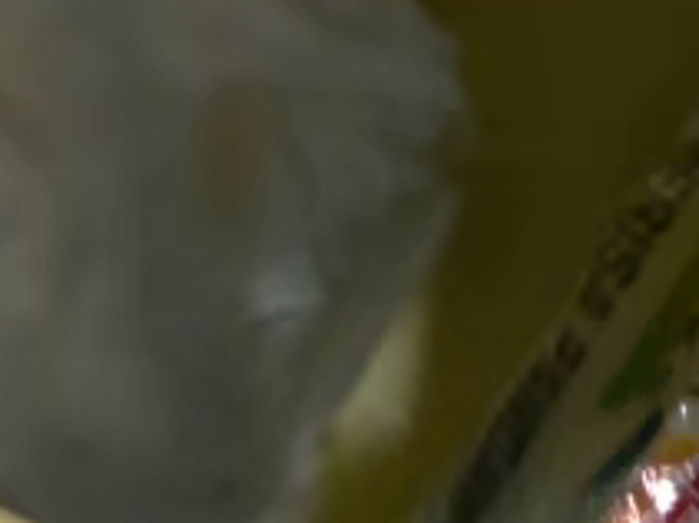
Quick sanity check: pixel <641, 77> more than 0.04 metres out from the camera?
yes
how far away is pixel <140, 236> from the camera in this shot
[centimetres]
I'd estimate 10.5 centimetres.
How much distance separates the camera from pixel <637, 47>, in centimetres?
Roughly 8.8 centimetres from the viewpoint.
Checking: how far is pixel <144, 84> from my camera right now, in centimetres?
It's roughly 10.0 centimetres from the lens.
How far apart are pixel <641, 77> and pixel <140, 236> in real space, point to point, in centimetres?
Close to 4.8 centimetres.
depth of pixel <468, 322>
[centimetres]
It's roughly 10.1 centimetres from the lens.
